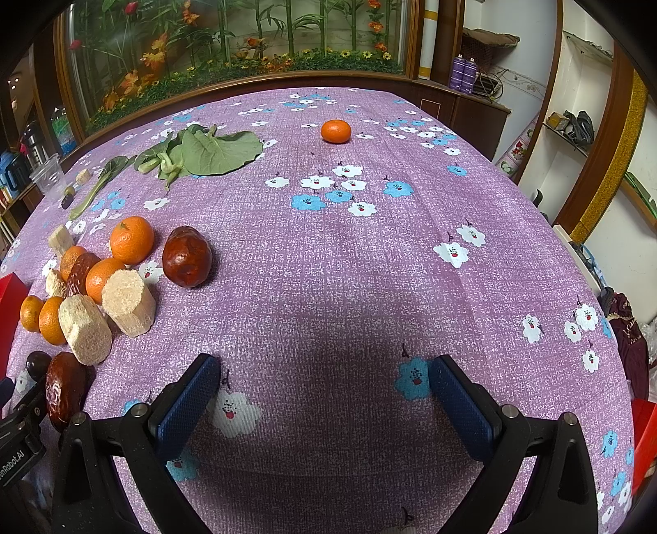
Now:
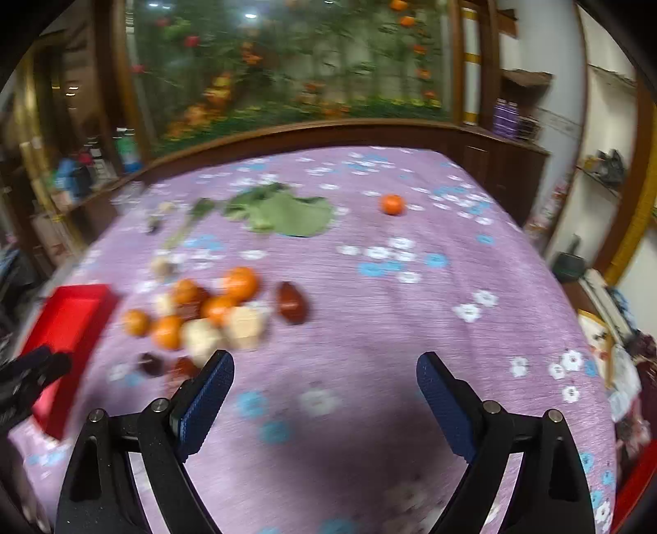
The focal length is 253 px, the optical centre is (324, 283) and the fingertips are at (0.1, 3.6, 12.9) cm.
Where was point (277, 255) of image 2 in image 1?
[185, 199]
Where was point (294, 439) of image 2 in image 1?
[204, 471]
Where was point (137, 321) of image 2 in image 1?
[28, 311]
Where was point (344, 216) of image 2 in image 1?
[275, 147]
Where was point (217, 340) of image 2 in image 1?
[88, 324]
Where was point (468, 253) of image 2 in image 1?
[439, 183]
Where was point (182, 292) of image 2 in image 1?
[66, 263]
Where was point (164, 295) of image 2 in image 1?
[50, 272]
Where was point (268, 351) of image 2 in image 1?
[158, 333]
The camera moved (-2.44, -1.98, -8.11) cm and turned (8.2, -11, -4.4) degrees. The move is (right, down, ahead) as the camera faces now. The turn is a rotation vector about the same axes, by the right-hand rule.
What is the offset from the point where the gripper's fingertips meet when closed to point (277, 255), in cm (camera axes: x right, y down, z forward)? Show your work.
In image 1: (185, 199)
Lens distortion: too large to triangulate
Estimated depth ~ 30.6 cm
Right of the camera ~ -5.8 cm
Down from the camera ~ -3.5 cm
From the fingertips = (right, down, depth) - fingertips = (-5.8, -3.5, 30.6) - (0.1, 3.6, 12.9) = (-5.9, -7.1, 17.7) cm
Would closing now pinch that exact spot? no
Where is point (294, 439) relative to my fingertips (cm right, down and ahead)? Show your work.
In image 1: (204, 471)
Lens distortion: too large to triangulate
Estimated depth ~ 15.8 cm
Right of the camera ~ -2.2 cm
Down from the camera ~ 11.3 cm
From the fingertips = (right, down, depth) - fingertips = (-2.2, 11.3, 15.8) - (0.1, 3.6, 12.9) = (-2.3, 7.7, 2.9) cm
Would closing now pinch that exact spot? no
